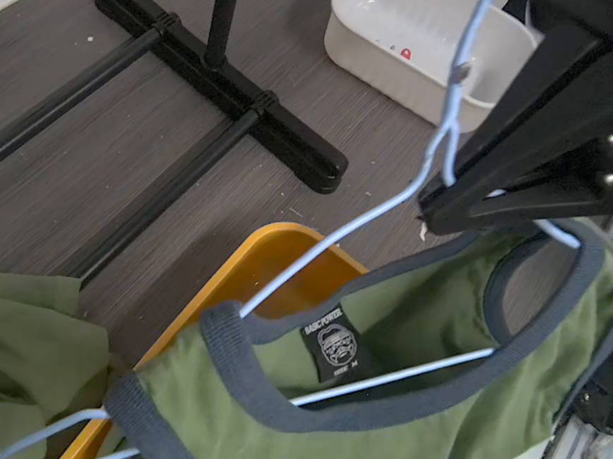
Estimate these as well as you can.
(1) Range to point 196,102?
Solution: 22.3 inches
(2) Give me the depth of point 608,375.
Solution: 22.1 inches
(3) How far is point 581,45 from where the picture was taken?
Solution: 8.2 inches
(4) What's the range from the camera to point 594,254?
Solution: 11.0 inches
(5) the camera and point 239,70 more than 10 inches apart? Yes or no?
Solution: yes
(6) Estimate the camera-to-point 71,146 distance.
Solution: 19.1 inches
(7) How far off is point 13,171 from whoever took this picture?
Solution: 17.7 inches
